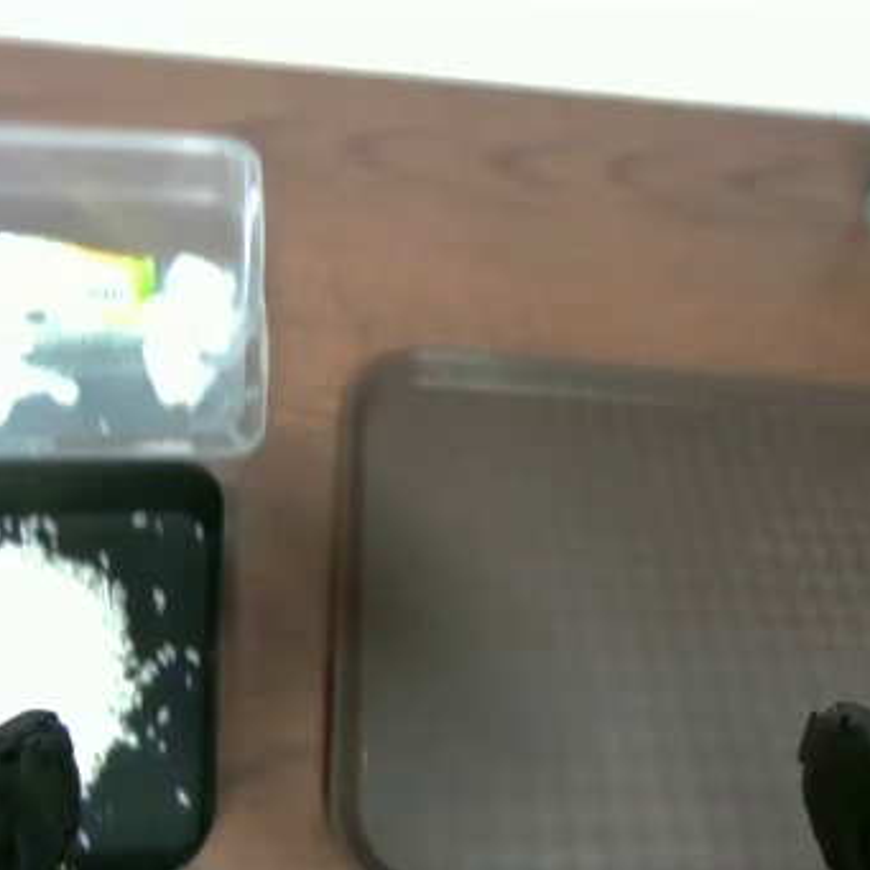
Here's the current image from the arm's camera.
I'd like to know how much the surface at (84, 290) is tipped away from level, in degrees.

14 degrees.

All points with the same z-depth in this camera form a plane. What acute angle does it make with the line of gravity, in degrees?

55 degrees.

